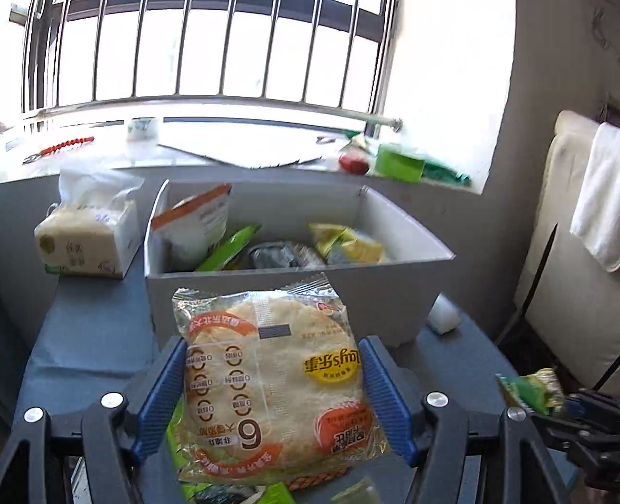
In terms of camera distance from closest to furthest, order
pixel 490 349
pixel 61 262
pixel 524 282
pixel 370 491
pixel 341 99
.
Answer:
pixel 370 491 → pixel 61 262 → pixel 490 349 → pixel 524 282 → pixel 341 99

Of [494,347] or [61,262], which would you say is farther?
[494,347]

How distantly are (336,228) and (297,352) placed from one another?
28.2 centimetres

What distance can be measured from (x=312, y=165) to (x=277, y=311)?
0.428 meters

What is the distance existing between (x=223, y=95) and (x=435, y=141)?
2.131 ft

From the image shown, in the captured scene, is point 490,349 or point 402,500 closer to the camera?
point 402,500

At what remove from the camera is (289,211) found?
0.407 m

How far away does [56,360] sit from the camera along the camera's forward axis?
19.6cm

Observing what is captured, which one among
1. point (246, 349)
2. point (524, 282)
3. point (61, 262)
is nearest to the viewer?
point (246, 349)

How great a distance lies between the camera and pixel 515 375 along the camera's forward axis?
309mm

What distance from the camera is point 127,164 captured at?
0.382m

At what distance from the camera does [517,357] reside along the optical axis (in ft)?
3.476

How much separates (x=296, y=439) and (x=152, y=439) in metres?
0.051

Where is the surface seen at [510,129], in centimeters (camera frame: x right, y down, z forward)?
(54.0, -32.3, 60.0)

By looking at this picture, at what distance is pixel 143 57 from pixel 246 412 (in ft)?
2.976

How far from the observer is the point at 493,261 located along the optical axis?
85.0cm

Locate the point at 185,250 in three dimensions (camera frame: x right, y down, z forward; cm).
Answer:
(-11.5, -0.2, 25.7)

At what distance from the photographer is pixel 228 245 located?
0.946 ft

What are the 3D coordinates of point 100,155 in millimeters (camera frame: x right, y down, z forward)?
(-375, -184, 421)

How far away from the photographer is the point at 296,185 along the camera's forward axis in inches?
15.62

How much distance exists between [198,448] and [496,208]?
2.908ft

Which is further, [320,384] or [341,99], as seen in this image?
[341,99]

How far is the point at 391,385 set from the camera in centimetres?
8.8
